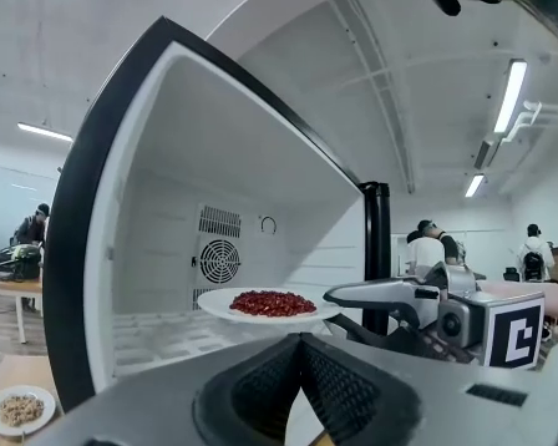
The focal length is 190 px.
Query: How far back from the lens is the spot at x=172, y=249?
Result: approximately 279 mm
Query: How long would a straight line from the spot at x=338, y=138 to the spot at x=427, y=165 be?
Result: approximately 1958 mm
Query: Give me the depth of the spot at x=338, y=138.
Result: approximately 2762 mm
